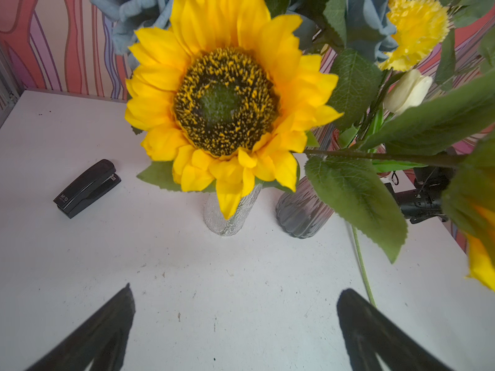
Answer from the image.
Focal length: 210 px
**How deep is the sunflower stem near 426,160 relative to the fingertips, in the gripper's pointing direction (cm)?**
To be level with the sunflower stem near 426,160, the gripper must still advance 5.9 cm.

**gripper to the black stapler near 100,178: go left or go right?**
From the hand's current position, the black stapler near 100,178 is to the left.

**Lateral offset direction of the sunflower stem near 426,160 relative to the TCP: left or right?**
From the hand's current position, the sunflower stem near 426,160 is to the right.

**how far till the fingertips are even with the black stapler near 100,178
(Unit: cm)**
Along the tool axis, the black stapler near 100,178 sits beyond the tool tip by 25.9 cm.

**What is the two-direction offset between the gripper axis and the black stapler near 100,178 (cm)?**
The alignment correction needed for the black stapler near 100,178 in the tool frame is 23.1 cm left and 6.8 cm down.

